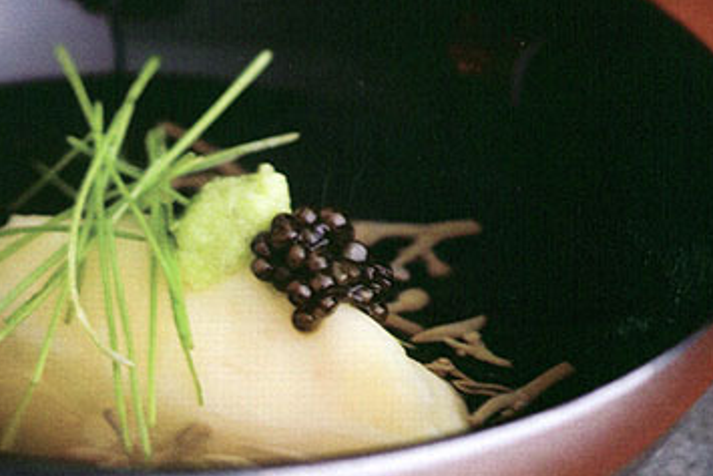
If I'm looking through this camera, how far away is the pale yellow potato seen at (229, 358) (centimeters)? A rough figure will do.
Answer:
roughly 26 cm
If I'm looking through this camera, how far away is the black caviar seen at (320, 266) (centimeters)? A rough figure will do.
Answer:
roughly 26 cm
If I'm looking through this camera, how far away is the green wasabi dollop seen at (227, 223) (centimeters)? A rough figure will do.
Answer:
roughly 26 cm
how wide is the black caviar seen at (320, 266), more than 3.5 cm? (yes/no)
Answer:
no
